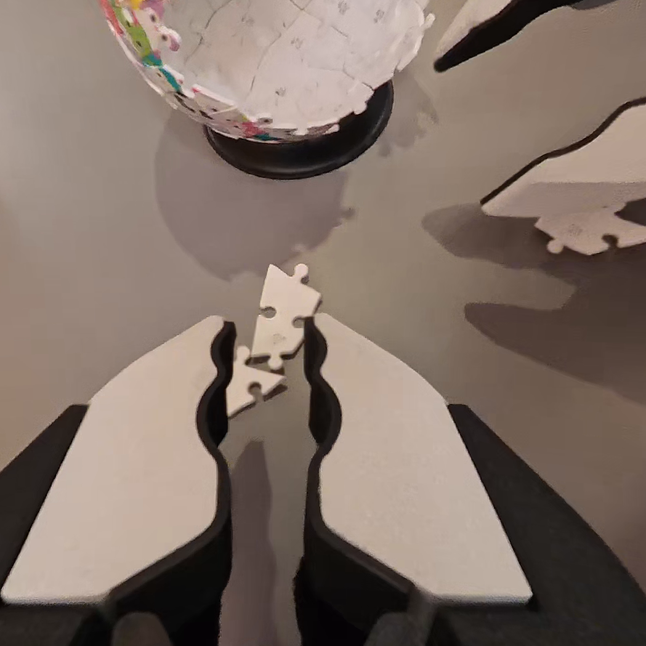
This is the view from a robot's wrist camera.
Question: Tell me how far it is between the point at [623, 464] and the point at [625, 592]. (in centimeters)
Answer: About 12.5 centimeters apart.

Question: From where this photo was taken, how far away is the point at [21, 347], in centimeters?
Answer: 20.0 centimeters.

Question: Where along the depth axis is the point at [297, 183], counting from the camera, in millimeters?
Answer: It's 228 millimeters away.

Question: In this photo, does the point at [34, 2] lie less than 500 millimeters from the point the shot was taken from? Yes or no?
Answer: yes

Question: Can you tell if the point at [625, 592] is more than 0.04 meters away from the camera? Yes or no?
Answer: yes

